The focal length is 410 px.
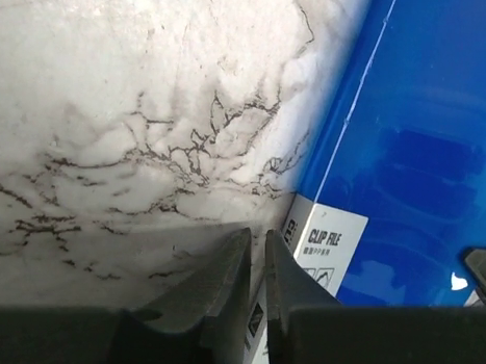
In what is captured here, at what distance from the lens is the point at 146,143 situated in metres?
0.111

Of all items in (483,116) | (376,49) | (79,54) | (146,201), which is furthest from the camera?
(483,116)

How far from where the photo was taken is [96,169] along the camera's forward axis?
10.3 centimetres

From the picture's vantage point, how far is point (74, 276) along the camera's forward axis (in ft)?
0.356

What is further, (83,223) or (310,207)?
(310,207)

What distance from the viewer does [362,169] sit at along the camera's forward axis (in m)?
0.182

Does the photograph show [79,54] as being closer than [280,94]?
Yes

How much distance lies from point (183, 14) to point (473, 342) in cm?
10.0

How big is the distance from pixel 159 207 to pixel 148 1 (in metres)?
0.055

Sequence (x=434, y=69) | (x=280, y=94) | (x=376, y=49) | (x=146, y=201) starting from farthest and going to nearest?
(x=434, y=69)
(x=376, y=49)
(x=280, y=94)
(x=146, y=201)

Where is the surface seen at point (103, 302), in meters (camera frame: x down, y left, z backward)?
(0.034, 0.039, -0.117)

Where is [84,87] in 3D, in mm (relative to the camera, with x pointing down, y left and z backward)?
(-21, 36, -95)

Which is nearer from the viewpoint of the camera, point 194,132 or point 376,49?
point 194,132

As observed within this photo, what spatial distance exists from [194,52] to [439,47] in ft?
0.442

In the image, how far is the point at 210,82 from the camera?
11.9 cm

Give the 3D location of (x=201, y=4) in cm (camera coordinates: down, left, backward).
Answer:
(-4.7, 1.1, -10.8)

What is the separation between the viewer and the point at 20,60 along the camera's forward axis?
84 mm

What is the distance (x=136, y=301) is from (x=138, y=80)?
0.175ft

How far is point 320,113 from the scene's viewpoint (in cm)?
16.2

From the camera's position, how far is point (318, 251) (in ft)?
0.573

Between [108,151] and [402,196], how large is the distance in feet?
0.537

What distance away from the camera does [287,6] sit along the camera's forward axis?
0.429 ft
